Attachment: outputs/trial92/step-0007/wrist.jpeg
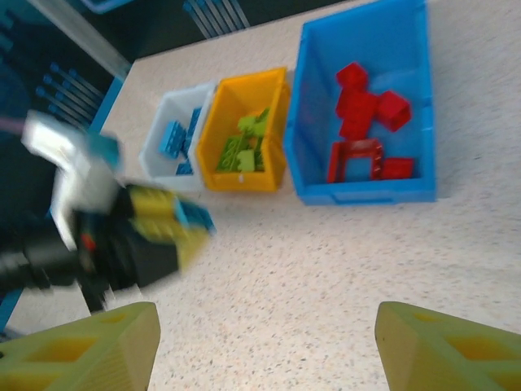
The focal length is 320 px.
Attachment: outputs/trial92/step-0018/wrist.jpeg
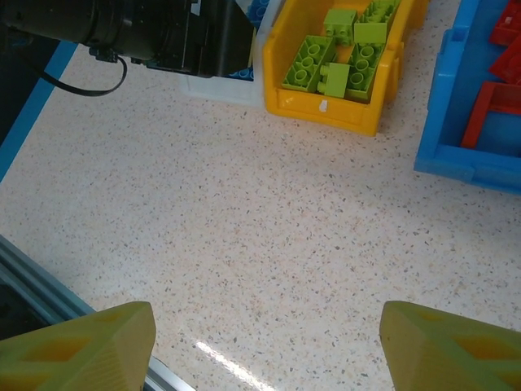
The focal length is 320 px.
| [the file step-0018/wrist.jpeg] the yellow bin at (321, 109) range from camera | 12 inches |
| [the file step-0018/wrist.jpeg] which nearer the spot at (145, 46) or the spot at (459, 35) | the spot at (459, 35) |
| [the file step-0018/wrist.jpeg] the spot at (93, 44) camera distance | 9 inches |
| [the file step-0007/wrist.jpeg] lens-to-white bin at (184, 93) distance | 22 inches |
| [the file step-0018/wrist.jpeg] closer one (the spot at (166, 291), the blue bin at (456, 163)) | the blue bin at (456, 163) |
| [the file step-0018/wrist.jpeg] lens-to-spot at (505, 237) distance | 10 inches |
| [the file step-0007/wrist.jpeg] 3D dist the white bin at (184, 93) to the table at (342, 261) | 15 inches |
